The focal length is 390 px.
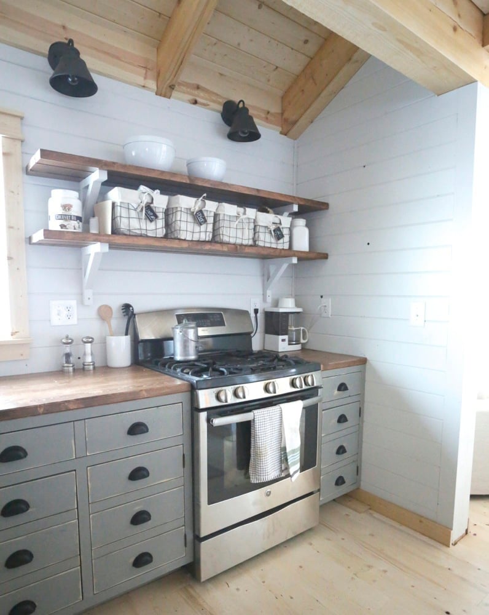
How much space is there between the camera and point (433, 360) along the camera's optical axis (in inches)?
81.4

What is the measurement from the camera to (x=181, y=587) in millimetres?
1693

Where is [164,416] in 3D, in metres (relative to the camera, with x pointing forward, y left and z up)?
(1.60, 0.33, -0.45)

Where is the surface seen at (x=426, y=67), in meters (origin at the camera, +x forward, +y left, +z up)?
(1.76, -0.83, 1.09)

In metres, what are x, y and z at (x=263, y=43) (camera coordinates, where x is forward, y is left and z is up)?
(2.26, -0.11, 1.54)

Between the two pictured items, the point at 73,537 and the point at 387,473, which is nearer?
the point at 73,537

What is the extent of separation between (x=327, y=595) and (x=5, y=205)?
2237 mm

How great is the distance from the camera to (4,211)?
1.77m

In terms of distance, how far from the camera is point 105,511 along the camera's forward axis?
147cm

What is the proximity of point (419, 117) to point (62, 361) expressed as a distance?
227cm

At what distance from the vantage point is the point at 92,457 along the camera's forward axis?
56.4 inches

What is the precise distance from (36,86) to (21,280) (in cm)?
91

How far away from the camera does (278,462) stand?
1.83 metres

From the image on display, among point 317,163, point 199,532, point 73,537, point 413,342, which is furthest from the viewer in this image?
point 317,163

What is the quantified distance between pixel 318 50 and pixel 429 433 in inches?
93.2

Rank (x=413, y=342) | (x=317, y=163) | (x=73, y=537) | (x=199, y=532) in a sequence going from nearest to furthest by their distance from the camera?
(x=73, y=537)
(x=199, y=532)
(x=413, y=342)
(x=317, y=163)

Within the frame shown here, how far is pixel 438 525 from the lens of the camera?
2.04 m

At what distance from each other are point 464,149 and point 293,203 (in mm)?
941

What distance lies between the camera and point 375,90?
2.32 m

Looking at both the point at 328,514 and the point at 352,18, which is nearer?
the point at 352,18

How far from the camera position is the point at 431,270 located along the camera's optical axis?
2.07 meters

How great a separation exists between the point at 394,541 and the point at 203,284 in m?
1.77
